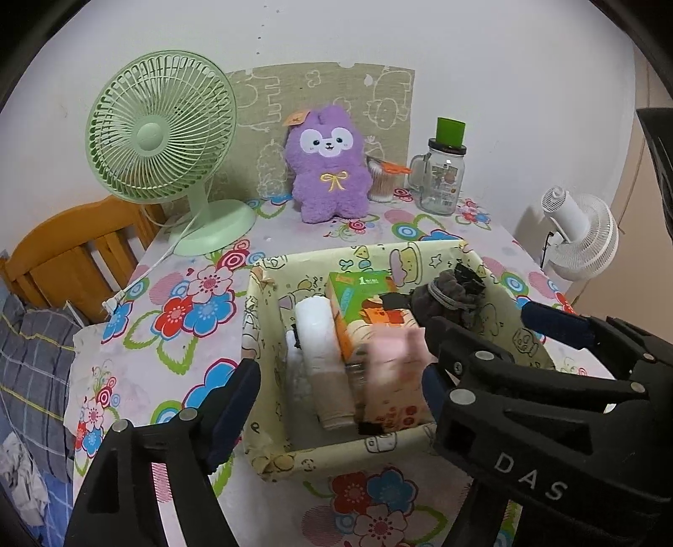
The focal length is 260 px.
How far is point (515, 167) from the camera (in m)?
0.531
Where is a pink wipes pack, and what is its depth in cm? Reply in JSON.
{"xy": [390, 385], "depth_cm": 16.2}
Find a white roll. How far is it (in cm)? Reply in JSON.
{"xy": [321, 341], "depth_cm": 17.4}
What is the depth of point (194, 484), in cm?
4.4
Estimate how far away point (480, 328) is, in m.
0.200
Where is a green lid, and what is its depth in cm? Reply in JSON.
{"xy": [450, 132], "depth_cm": 35.2}
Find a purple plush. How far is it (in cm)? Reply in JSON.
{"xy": [330, 162], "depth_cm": 38.0}
